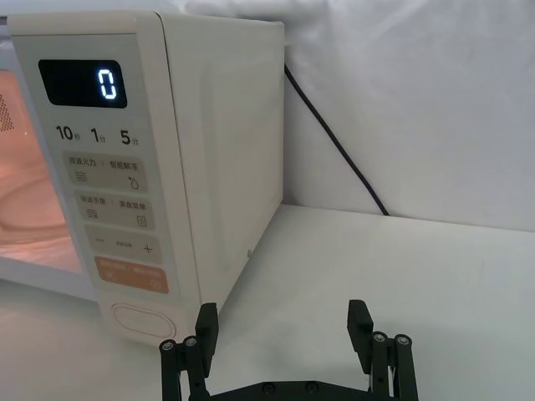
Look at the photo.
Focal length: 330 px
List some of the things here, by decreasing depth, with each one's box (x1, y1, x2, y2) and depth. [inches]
1. black power cord: [284, 63, 390, 216], 17.0 in
2. white microwave oven: [0, 11, 284, 344], 7.3 in

